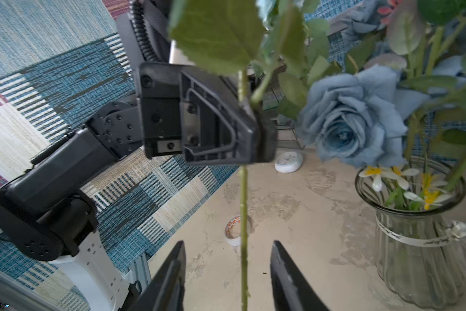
How far does the TCP still need to travel forward to reach the level of the vase in cm? Format: JSON
Answer:
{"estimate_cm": 9.0}
I'm aiming for the vase: left or right from here? Format: JSON
Answer:
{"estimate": "right"}
Is the flower stem at (440, 29) beyond where the jaws end up after a 20 centimetres advance along their pointing direction? Format: JSON
Answer:
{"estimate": false}
Need to know: does aligning with the flower stem at (440, 29) require a leftward move of the jaws? Format: JSON
Answer:
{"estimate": false}
